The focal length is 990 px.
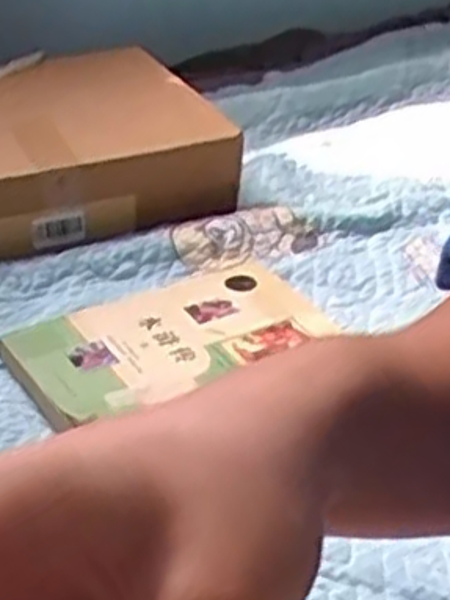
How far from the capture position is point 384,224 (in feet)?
3.216

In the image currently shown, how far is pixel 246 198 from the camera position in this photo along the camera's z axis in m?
0.992

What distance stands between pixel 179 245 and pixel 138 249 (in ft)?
0.123

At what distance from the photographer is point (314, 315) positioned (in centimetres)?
85.5

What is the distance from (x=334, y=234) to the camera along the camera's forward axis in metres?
0.954

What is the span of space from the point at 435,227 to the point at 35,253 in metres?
0.381

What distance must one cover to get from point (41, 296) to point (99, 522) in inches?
25.55

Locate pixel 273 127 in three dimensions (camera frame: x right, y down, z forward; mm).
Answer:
(52, -191, 1152)

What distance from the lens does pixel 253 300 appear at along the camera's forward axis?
2.749ft

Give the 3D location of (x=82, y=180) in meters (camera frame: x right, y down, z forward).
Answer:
(-0.128, -0.105, 0.891)

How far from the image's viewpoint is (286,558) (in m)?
0.216

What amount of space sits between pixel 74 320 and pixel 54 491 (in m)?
0.587

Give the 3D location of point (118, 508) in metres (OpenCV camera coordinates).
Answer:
(-0.023, 0.045, 0.210)

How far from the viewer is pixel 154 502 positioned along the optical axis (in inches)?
8.33

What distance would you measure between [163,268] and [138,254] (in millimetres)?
26

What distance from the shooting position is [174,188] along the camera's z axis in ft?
3.105

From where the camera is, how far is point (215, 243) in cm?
91.4
